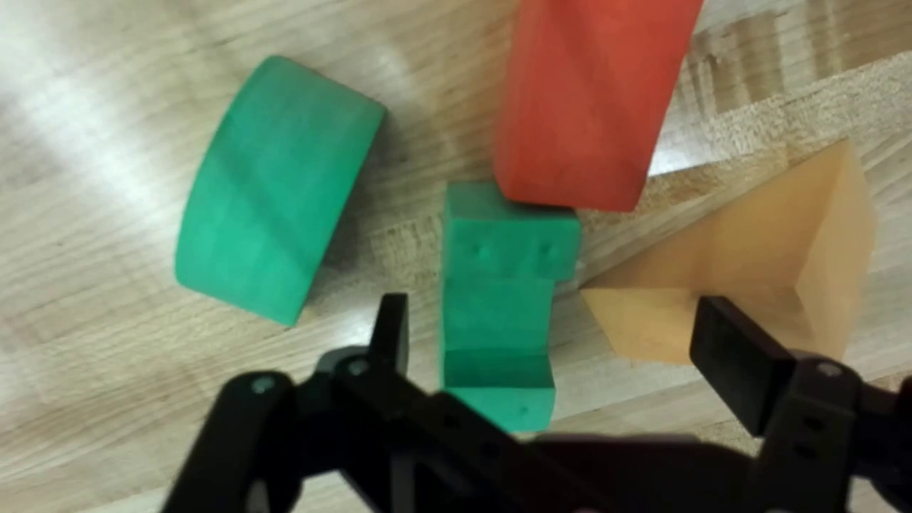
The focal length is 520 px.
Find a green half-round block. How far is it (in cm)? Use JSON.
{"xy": [293, 140], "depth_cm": 13.9}
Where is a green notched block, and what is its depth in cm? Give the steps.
Pixel: (511, 241)
Endpoints: (446, 228), (580, 232)
Apparent size = sqrt((580 - 446)**2 + (232 - 228)**2) = 134 px
Physical size ~ 3.7 cm
Depth = focal length * physical size / apparent size = 520 * 3.7 / 134 = 14.4 cm
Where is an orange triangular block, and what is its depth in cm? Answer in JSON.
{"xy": [774, 254], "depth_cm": 15.2}
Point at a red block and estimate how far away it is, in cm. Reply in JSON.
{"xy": [600, 48], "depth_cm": 12.5}
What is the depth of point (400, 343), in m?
0.13
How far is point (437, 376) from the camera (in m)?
0.21
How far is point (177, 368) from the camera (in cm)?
20.0
